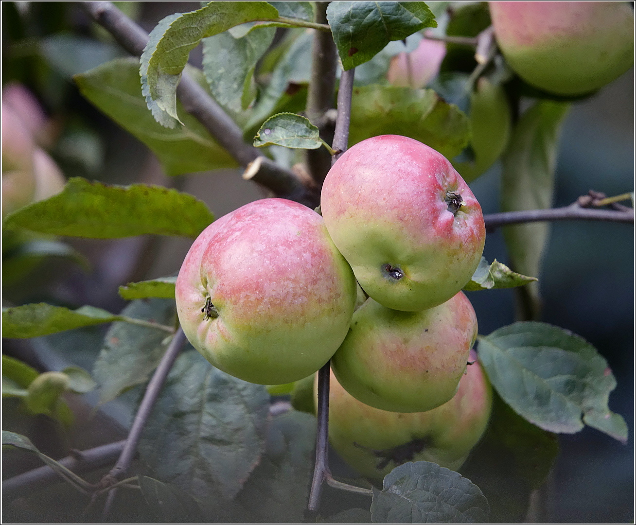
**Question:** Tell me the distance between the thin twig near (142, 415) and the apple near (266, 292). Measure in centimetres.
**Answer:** 12.3 centimetres

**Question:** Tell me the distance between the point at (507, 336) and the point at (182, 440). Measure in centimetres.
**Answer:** 15.6 centimetres

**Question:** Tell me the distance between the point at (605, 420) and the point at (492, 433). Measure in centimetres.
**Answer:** 4.9 centimetres

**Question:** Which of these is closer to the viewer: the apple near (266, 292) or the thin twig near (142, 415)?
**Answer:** the apple

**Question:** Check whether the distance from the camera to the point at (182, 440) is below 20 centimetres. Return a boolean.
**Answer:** false

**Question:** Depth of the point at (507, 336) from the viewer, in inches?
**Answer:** 16.1 inches

